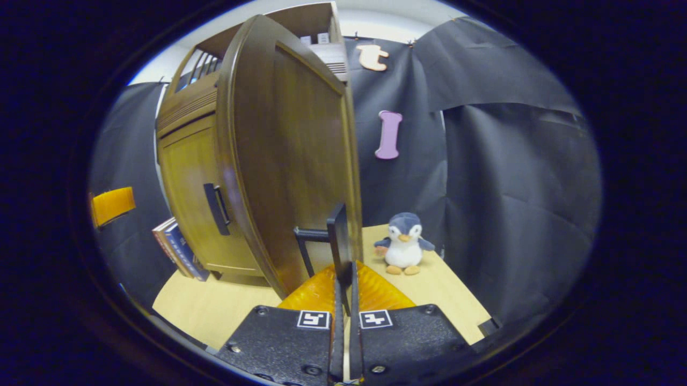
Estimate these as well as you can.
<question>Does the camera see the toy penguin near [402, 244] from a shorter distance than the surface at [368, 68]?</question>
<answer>yes</answer>
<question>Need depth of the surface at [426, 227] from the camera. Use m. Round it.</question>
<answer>1.09 m</answer>
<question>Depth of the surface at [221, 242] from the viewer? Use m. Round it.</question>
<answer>0.37 m</answer>
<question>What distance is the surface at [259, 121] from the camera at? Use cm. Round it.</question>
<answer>11 cm</answer>
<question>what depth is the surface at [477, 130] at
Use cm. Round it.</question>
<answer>51 cm</answer>
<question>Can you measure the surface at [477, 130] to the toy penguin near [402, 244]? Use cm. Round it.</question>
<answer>62 cm</answer>
